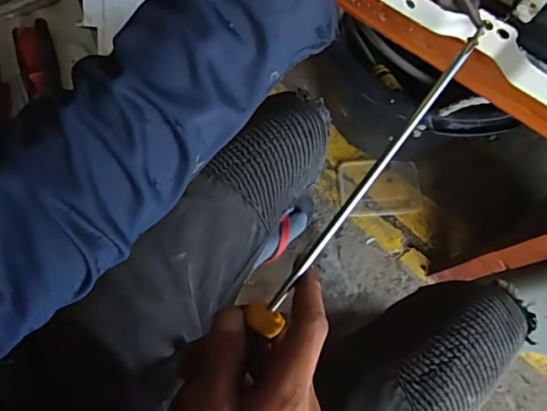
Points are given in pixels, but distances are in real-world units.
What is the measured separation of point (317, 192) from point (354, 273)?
19.0 centimetres

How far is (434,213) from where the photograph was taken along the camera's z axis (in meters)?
1.057

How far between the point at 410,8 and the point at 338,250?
780 mm

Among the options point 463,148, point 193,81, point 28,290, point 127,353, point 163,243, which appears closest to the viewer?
point 193,81

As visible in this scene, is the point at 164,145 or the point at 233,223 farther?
the point at 233,223

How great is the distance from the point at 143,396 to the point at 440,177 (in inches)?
32.51

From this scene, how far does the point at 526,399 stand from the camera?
972 millimetres

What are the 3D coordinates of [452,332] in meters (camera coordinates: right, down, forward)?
(0.175, 0.125, 0.485)

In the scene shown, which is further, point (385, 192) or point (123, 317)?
point (385, 192)

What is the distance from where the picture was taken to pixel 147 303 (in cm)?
45.9

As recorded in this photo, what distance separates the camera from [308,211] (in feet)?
3.480

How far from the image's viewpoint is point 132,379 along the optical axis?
0.404m

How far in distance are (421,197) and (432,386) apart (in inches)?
25.90

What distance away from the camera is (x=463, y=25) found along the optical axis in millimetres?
295

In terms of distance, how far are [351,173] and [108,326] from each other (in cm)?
74.0

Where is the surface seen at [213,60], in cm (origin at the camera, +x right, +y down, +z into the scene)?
(-2.7, -6.6, 22.2)

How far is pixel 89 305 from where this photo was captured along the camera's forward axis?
0.442 metres

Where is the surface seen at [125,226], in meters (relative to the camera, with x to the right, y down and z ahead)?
(-0.080, 0.011, 0.262)

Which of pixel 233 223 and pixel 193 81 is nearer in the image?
pixel 193 81

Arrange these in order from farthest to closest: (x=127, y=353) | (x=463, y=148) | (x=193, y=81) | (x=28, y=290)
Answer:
(x=463, y=148) → (x=127, y=353) → (x=28, y=290) → (x=193, y=81)

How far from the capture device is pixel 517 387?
978 mm

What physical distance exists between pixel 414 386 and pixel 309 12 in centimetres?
36.6

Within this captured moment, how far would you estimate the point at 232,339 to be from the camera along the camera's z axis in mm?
300
